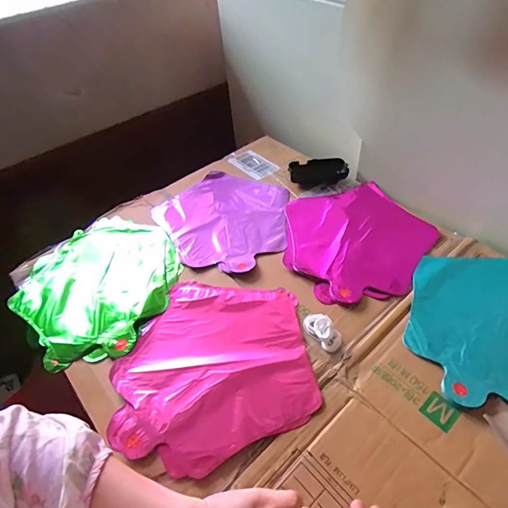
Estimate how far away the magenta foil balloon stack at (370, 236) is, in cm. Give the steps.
Edge pixels: (286, 234), (439, 234)
Real size ≈ 24.9 cm
Apparent size = 439 − 286 = 153 px
Focal length ≈ 370 px
Distance = focal length × real size / apparent size = 370 × 24.9 / 153 = 60.2 cm
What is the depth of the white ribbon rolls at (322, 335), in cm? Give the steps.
Edge pixels: (307, 315), (340, 347)
Real size ≈ 5.8 cm
Apparent size = √((340 − 307)² + (347 − 315)²) = 46 px
Distance = focal length × real size / apparent size = 370 × 5.8 / 46 = 46.7 cm
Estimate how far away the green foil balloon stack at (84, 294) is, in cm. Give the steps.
Edge pixels: (35, 332), (175, 248)
Real size ≈ 24.9 cm
Apparent size = √((175 − 35)² + (332 − 248)²) = 163 px
Distance = focal length × real size / apparent size = 370 × 24.9 / 163 = 56.5 cm
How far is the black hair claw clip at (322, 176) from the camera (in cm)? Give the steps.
Edge pixels: (290, 176), (349, 169)
Real size ≈ 11.4 cm
Apparent size = √((349 − 290)² + (176 − 169)²) = 59 px
Distance = focal length × real size / apparent size = 370 × 11.4 / 59 = 71.5 cm
